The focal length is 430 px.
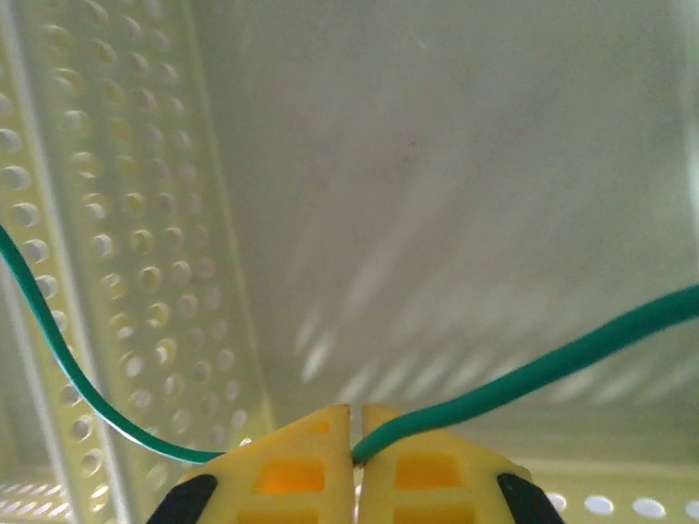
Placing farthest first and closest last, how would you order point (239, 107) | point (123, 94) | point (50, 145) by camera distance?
point (239, 107)
point (123, 94)
point (50, 145)

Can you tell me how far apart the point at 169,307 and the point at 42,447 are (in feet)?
0.715

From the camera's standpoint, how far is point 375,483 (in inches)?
2.47

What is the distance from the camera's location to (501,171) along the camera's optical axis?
0.163 meters

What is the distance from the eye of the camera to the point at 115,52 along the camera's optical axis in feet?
0.551

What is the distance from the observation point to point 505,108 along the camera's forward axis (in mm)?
160

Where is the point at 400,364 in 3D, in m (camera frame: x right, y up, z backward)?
(0.022, -0.043, -0.190)

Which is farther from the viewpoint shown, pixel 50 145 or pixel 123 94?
pixel 123 94

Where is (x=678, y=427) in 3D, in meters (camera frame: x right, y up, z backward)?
(0.119, -0.058, -0.154)

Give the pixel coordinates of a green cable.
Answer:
(524,377)

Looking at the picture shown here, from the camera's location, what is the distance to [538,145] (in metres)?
0.157

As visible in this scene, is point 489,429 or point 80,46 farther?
point 489,429

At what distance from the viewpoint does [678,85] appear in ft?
0.457

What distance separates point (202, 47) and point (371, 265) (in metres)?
0.132

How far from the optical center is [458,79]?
0.164 metres

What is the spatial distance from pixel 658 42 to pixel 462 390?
0.470 feet

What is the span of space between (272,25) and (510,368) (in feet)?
0.588

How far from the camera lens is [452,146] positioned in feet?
0.554
